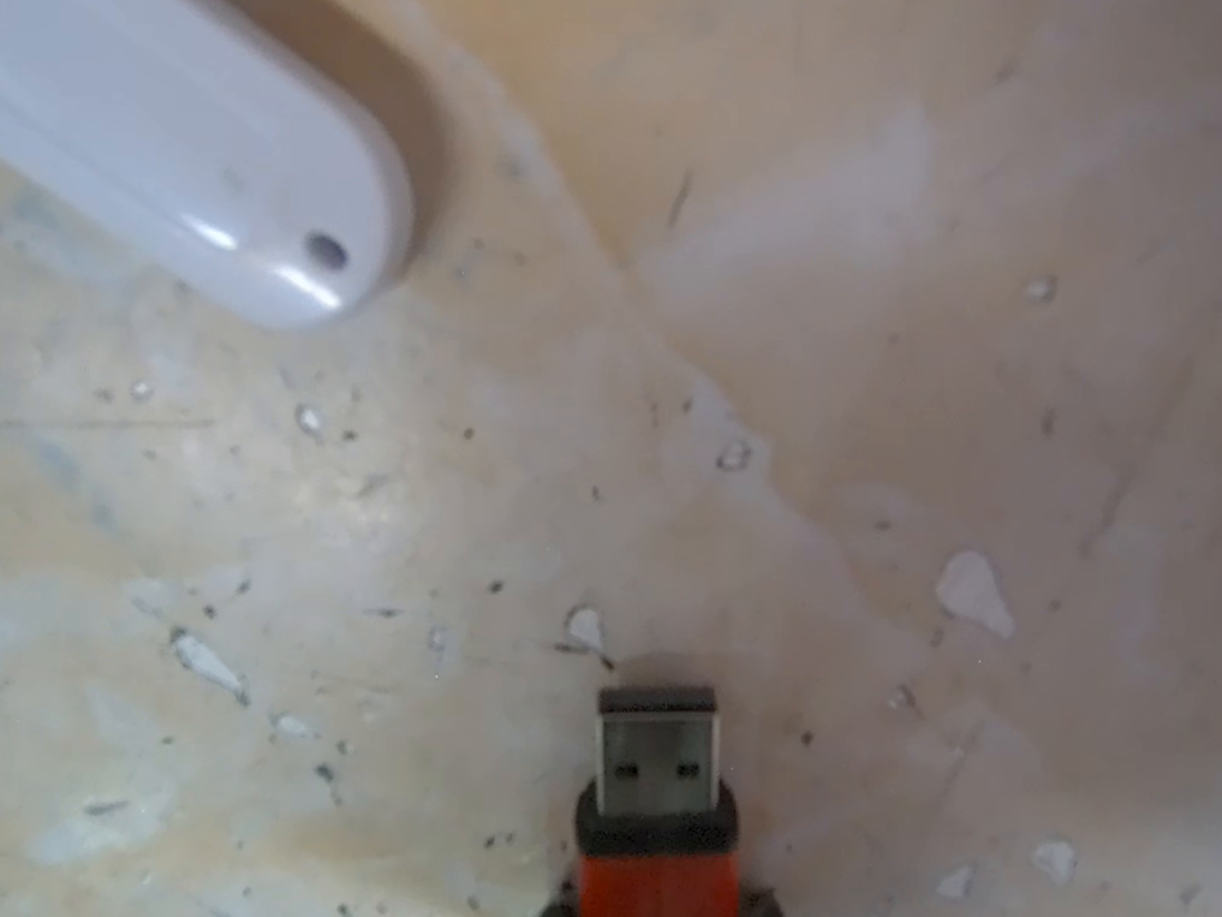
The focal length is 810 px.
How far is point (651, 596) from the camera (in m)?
0.081
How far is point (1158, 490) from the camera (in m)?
0.076
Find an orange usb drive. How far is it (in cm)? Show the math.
Position in the image: (655, 805)
Edges: (579, 896), (738, 893)
Apparent span = sqrt((738 - 579)^2 + (896 - 893)^2) = 159 px
Real span: about 1.7 cm
Depth = focal length * real span / apparent span = 810 * 1.7 / 159 = 8.7 cm
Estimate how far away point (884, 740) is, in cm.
8.7
